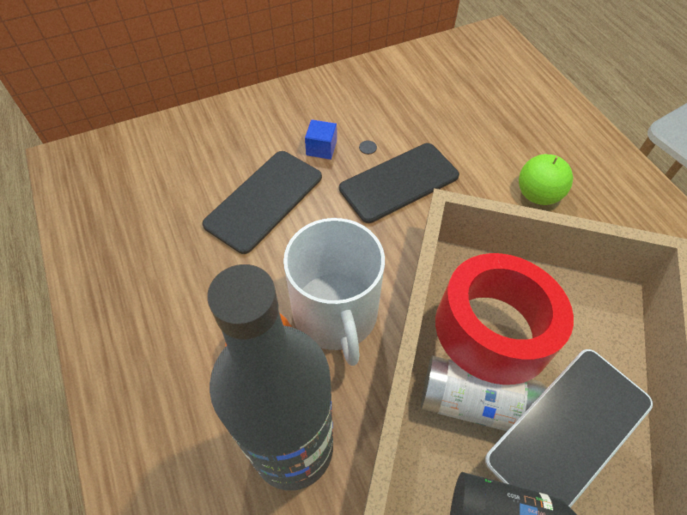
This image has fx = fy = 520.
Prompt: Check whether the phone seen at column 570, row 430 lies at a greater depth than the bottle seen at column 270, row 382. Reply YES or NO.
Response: YES

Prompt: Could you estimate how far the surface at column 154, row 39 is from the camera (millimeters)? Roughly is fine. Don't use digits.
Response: seven hundred eighty millimetres

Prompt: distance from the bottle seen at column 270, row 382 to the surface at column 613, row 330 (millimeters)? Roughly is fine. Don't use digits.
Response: four hundred twenty millimetres

